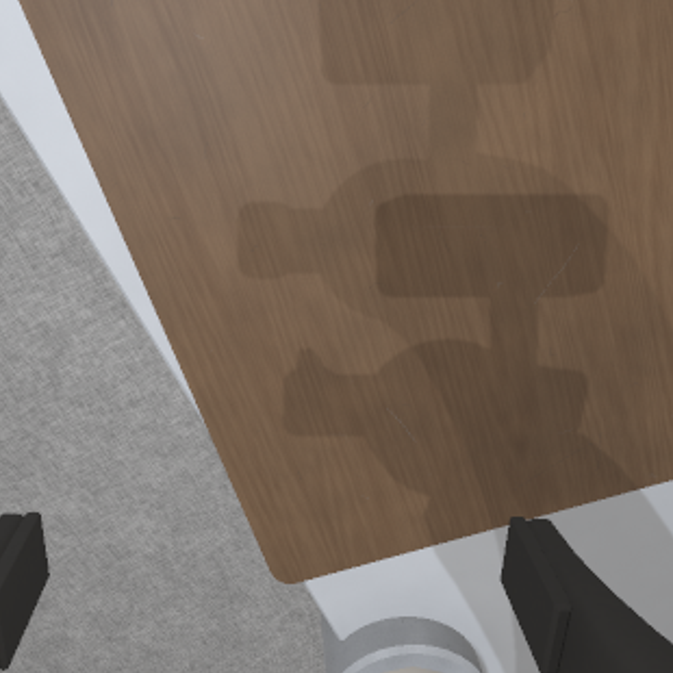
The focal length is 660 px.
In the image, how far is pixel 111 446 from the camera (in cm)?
110.4

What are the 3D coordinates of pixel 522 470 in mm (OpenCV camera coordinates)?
(92, 67, 346)

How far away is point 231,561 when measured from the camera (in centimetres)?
121.8

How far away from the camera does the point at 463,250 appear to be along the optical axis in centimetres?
29.8

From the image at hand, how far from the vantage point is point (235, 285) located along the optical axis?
295 millimetres

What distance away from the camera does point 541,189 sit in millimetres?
291

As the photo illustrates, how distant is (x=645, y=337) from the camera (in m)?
0.323

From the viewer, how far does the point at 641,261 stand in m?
0.308

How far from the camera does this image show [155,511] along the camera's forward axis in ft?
3.814

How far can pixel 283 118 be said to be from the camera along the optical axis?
0.269 meters
